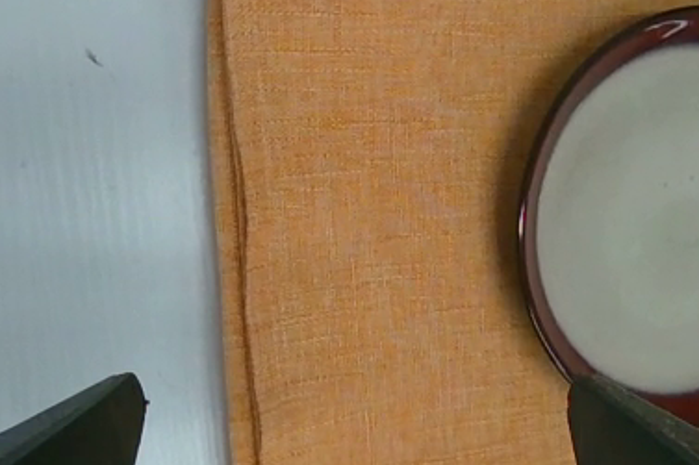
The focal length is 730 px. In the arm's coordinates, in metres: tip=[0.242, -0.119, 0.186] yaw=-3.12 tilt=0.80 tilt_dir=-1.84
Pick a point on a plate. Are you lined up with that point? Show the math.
Plate: at (696, 193)
Spot straight below the gripper: (249, 300)
Error right in the image ≈ 0.221 m
Error up in the image ≈ 0.045 m
Image right, in the arm's axes = (cos(yaw), sin(yaw)) = (cos(-3.12), sin(-3.12)) = (-1.000, -0.022)
Image up, in the arm's axes = (-sin(yaw), cos(yaw)) = (0.022, -1.000)
Move = error right · image right + error up · image up = 0.221 · (-1.000, -0.022) + 0.045 · (0.022, -1.000) = (-0.220, -0.050) m
New position = tip + move = (0.242, -0.119) + (-0.220, -0.050) = (0.022, -0.169) m
Distance to move = √((-0.220)² + (-0.050)²) = 0.226 m
Lined up (within 0.02 m)? 0.226 ≥ 0.02, so no
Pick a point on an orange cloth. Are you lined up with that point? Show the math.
Orange cloth: at (406, 12)
Spot straight below the gripper: (249, 300)
Error right in the image ≈ 0.070 m
Error up in the image ≈ 0.120 m
Image right, in the arm's axes = (cos(yaw), sin(yaw)) = (cos(-3.12), sin(-3.12)) = (-1.000, -0.022)
Image up, in the arm's axes = (-sin(yaw), cos(yaw)) = (0.022, -1.000)
Move = error right · image right + error up · image up = 0.070 · (-1.000, -0.022) + 0.120 · (0.022, -1.000) = (-0.067, -0.122) m
New position = tip + move = (0.242, -0.119) + (-0.067, -0.122) = (0.175, -0.241) m
Distance to move = √((-0.067)² + (-0.122)²) = 0.139 m
Lined up (within 0.02 m)? 0.139 ≥ 0.02, so no
